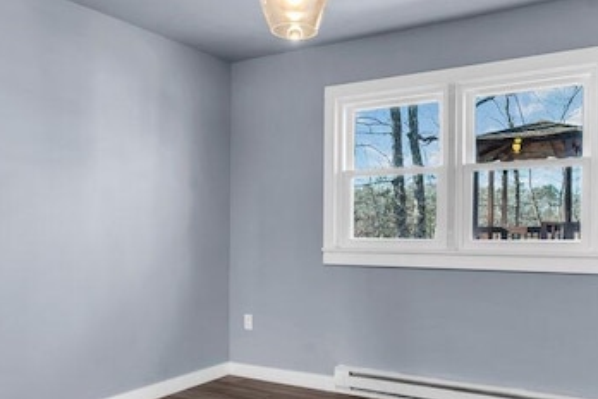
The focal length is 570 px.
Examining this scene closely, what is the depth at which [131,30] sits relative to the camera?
404cm

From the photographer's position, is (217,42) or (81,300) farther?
(217,42)

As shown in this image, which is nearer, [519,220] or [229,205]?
[519,220]

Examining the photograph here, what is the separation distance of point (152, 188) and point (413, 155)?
6.07 ft

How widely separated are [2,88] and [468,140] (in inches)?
108

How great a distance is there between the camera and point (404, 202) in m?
3.96

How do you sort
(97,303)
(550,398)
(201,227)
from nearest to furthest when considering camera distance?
(550,398) < (97,303) < (201,227)

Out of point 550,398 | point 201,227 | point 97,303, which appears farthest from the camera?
point 201,227

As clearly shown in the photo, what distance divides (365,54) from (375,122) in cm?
49

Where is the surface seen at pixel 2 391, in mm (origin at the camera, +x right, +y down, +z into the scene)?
(-1584, 1043, 3181)

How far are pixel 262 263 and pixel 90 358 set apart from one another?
1.42m

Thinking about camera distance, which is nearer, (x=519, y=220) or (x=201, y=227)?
(x=519, y=220)

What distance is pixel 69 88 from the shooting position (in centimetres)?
364

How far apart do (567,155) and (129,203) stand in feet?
9.36

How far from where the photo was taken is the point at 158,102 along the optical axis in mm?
4202

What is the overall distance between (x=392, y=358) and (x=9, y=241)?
2.43 metres

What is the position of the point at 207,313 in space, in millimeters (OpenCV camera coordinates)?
(-706, 902, 4479)

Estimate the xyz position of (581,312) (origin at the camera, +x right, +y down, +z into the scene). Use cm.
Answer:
(165, 66, 311)

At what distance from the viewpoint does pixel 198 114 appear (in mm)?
4503

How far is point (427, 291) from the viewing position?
370cm

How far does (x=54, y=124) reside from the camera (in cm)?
355

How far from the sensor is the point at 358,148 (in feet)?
13.9

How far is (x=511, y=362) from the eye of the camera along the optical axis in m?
3.32
